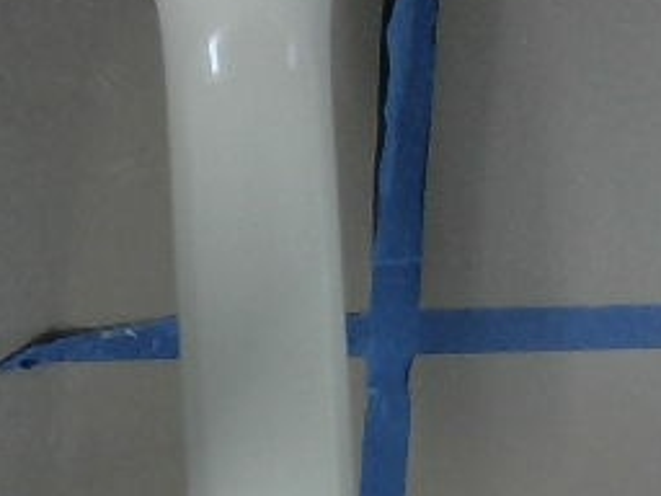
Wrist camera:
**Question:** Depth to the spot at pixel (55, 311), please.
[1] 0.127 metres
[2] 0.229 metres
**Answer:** [2]

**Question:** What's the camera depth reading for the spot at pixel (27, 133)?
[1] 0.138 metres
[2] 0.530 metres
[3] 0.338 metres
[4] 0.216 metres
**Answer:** [4]

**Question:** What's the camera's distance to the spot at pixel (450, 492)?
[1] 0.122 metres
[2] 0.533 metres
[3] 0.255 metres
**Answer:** [3]

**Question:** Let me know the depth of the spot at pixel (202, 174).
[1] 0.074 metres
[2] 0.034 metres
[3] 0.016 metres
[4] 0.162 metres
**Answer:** [4]

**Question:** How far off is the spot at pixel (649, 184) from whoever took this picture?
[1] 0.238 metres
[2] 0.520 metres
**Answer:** [1]

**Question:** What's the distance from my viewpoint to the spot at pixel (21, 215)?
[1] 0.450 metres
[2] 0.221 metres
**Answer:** [2]

